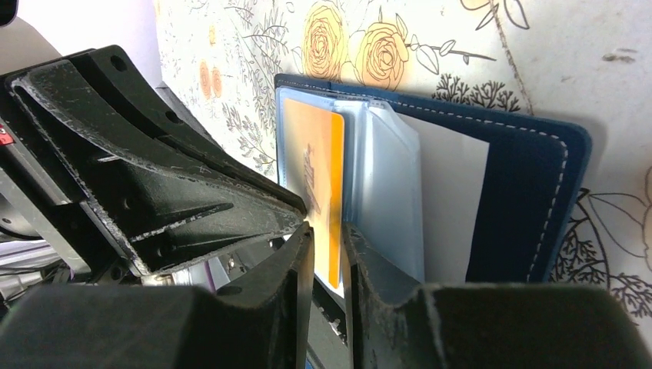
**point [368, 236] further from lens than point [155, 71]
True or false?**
false

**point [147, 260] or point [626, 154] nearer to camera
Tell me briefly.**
Measured from the camera, the closer of point [147, 260] and point [626, 154] is point [626, 154].

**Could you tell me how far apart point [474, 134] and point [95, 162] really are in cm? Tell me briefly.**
The vector from point [474, 134] to point [95, 162] has a length of 14.4 cm.

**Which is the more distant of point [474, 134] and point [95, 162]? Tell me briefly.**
Out of point [474, 134] and point [95, 162], the one further from the camera is point [95, 162].

